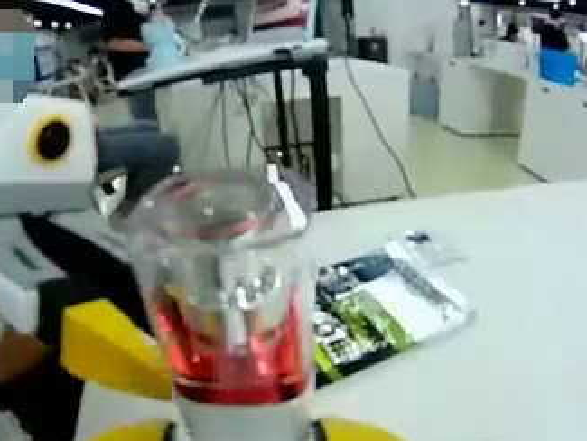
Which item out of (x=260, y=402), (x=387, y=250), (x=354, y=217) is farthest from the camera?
(x=354, y=217)

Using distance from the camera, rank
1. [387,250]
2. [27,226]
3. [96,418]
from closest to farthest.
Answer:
[27,226], [96,418], [387,250]

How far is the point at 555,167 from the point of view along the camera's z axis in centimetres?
211.6

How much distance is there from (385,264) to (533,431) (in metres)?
0.198

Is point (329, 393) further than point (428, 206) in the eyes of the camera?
No

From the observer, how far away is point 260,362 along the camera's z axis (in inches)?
3.32

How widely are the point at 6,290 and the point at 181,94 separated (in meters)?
1.594

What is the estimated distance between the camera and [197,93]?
1556 millimetres

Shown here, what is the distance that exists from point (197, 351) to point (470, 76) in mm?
3478

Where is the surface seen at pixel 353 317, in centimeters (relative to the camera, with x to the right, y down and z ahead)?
(4.6, 7.3, 28.0)

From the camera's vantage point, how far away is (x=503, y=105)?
293.9 cm

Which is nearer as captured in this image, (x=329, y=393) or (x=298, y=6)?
(x=329, y=393)

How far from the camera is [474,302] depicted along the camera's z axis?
0.293 m

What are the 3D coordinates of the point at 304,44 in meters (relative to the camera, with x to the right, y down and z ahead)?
(0.019, -0.220, 0.438)

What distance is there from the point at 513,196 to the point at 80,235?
53.4 cm

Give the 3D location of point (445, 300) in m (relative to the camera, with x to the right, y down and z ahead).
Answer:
(0.127, 0.063, 0.292)

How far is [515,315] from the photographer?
0.904 ft

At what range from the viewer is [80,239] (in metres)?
0.178

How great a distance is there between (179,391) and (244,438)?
0.074 ft

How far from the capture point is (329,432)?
9.4 centimetres

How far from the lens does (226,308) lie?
8.0 cm

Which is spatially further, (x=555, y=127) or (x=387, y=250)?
(x=555, y=127)

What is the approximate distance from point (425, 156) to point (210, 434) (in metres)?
2.862
